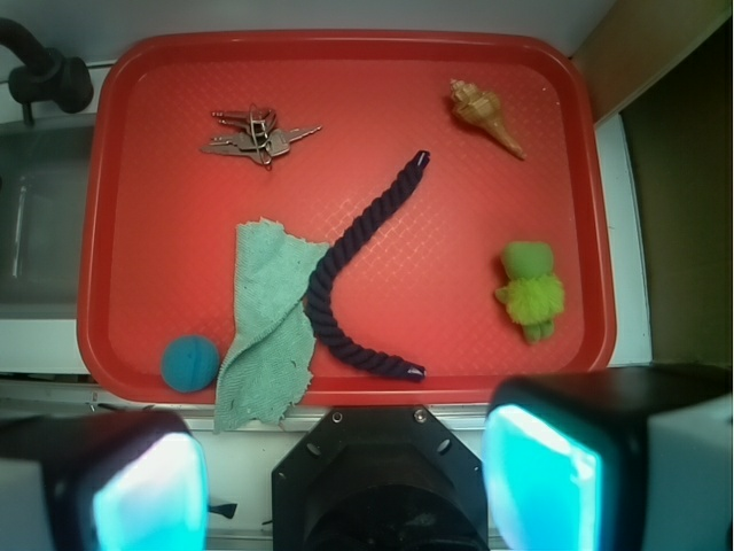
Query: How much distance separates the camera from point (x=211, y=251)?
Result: 311 mm, roughly.
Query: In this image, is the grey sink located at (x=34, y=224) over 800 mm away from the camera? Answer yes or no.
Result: no
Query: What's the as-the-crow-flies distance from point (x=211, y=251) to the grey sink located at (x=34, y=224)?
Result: I'd say 169 mm.
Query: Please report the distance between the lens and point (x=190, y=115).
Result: The depth is 323 mm.
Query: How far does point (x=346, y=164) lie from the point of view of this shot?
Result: It's roughly 319 mm from the lens.
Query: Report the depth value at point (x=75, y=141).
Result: It's about 324 mm away.
